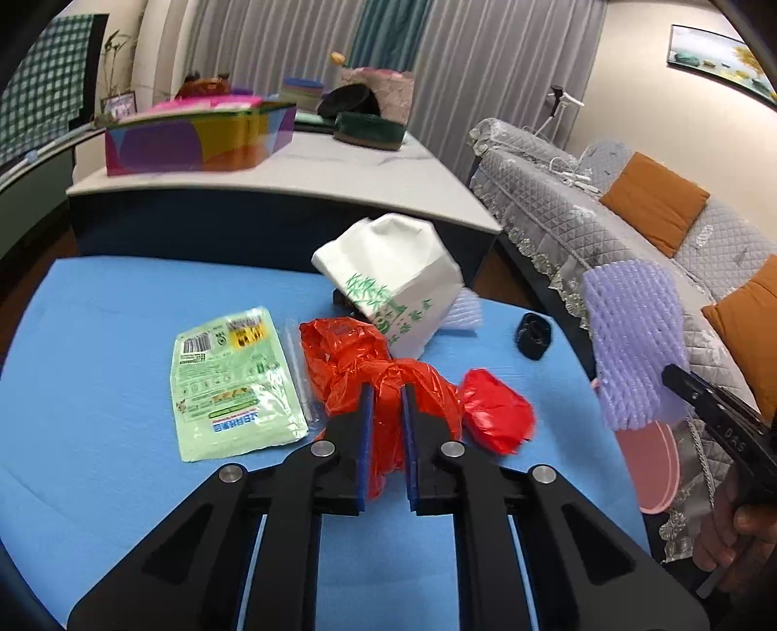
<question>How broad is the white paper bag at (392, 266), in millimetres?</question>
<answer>111</answer>
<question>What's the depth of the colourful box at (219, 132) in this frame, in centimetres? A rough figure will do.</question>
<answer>24</answer>
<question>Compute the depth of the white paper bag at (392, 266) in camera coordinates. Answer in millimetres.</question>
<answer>225</answer>
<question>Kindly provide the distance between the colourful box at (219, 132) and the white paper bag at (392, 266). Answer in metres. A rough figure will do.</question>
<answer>0.25</answer>
